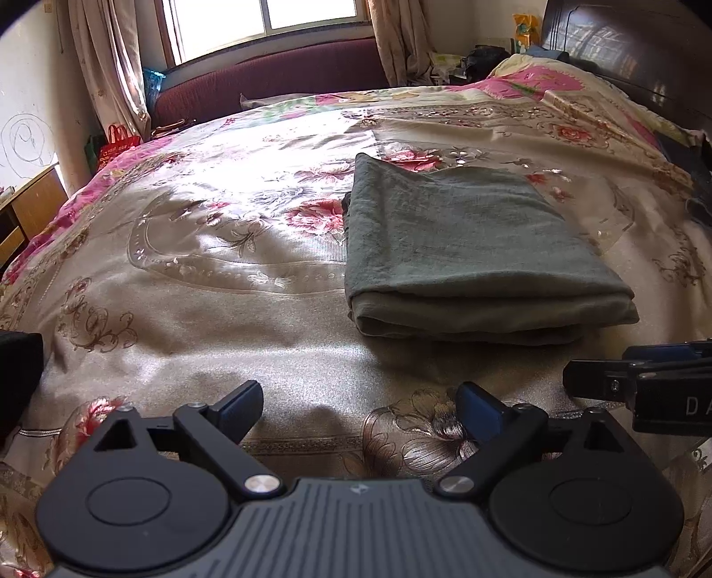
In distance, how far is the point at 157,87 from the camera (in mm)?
1586

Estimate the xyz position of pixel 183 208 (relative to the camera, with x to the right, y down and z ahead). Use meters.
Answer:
(-0.242, -0.139, 0.396)

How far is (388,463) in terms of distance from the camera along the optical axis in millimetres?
129

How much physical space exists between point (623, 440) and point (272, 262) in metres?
0.270

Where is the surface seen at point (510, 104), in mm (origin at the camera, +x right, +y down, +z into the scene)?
(408, -555, 707)

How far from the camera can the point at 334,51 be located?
1664 mm

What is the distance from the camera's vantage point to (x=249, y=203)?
37.4 cm

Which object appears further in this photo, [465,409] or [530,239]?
[530,239]

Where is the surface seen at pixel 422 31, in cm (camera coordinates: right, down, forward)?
(41.6, -183.5, 159.0)

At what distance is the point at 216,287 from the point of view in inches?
10.52

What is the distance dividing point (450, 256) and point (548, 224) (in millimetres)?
107

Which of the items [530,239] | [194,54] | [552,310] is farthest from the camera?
[194,54]

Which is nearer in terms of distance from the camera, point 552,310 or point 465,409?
point 465,409

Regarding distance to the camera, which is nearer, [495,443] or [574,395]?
[495,443]

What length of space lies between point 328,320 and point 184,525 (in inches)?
7.36

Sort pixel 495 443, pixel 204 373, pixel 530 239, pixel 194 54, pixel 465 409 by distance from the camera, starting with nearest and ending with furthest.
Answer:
pixel 495 443
pixel 465 409
pixel 204 373
pixel 530 239
pixel 194 54

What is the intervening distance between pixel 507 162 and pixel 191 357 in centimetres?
47.9

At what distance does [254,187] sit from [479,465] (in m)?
0.455

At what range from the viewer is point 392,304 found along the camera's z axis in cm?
16.8

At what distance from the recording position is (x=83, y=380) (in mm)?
204

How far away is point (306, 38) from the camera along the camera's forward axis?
1.674 metres

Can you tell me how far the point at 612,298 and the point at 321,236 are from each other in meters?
0.241

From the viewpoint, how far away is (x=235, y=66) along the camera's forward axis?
1634mm
